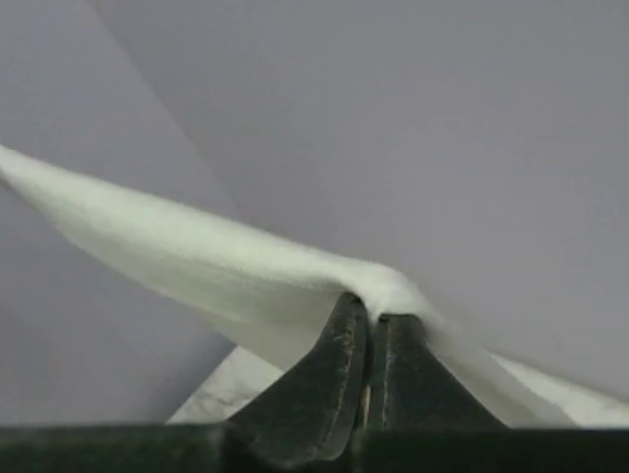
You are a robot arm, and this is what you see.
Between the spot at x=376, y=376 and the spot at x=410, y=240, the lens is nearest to the spot at x=376, y=376.
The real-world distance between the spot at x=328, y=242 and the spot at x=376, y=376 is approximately 789 mm.
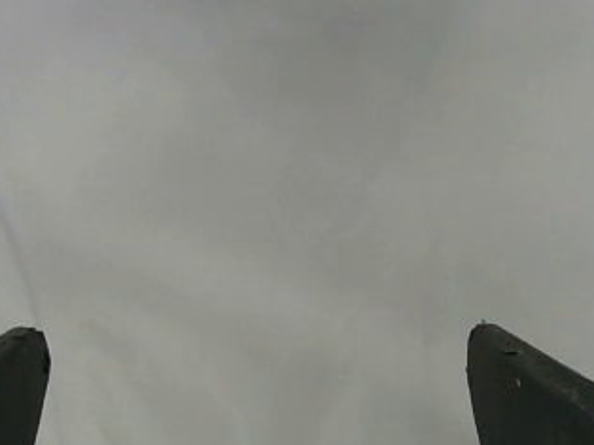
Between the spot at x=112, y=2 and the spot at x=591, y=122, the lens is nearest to the spot at x=591, y=122.
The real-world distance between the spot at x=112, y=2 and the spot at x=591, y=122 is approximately 221 mm.
